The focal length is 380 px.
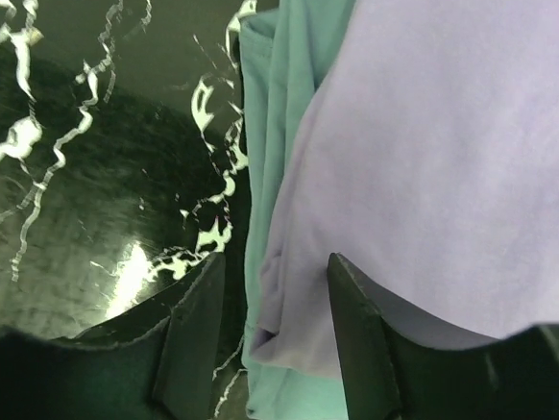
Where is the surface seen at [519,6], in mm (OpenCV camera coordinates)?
(103, -87, 160)

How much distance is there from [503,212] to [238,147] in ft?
0.45

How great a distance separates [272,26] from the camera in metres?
0.20

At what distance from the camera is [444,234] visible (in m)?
0.16

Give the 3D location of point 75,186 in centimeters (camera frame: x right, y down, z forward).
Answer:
(-10.3, -1.2, 18.9)

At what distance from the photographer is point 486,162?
0.543ft

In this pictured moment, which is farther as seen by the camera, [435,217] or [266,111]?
[266,111]

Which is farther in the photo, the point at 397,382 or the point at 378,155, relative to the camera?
the point at 378,155

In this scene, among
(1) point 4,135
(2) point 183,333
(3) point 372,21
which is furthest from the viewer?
(1) point 4,135

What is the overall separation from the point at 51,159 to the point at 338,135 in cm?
14.1

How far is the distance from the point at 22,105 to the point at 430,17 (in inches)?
7.51

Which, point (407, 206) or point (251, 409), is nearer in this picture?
point (407, 206)

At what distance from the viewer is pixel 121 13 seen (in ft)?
0.62

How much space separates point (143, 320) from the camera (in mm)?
82

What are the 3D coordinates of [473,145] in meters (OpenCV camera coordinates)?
(0.085, -0.028, 0.163)

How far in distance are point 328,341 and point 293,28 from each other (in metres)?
0.13

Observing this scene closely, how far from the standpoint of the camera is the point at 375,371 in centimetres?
7.8

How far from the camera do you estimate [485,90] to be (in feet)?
0.53

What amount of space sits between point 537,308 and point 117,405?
0.19 meters

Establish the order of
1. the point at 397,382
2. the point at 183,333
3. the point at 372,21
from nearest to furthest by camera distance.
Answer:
the point at 397,382 < the point at 183,333 < the point at 372,21

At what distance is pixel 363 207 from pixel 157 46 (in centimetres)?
13.6

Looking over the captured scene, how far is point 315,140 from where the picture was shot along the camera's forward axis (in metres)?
0.15

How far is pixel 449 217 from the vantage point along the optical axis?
0.16m
